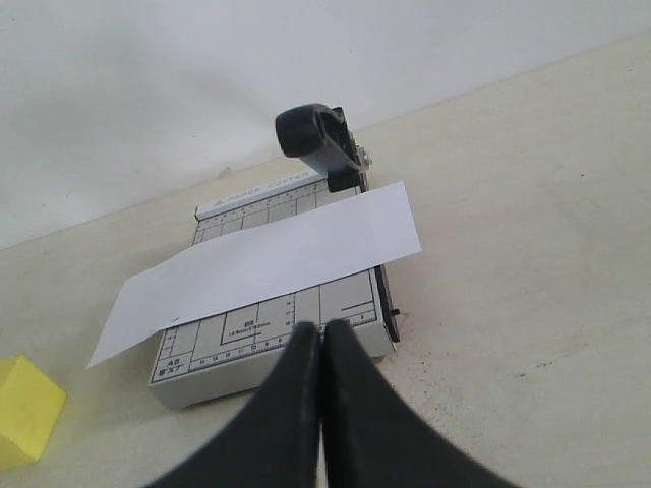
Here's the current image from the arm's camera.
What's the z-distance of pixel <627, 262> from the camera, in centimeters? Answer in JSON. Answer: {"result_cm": 34.2}
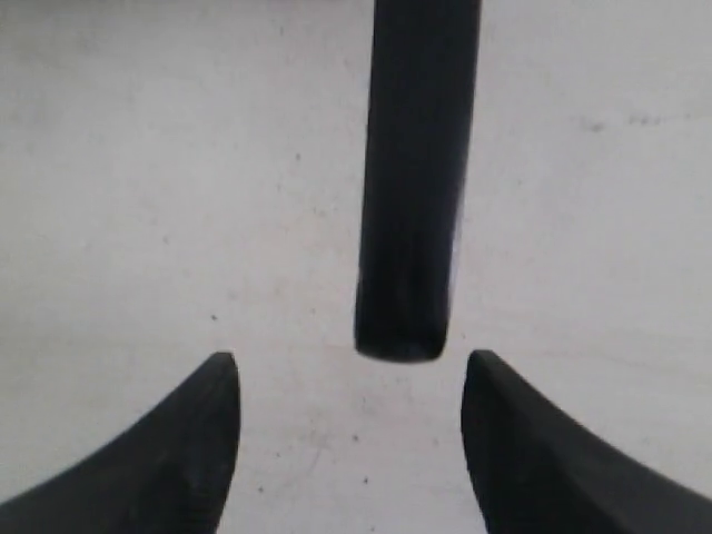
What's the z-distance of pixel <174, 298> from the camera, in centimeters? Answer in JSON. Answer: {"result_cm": 17.2}
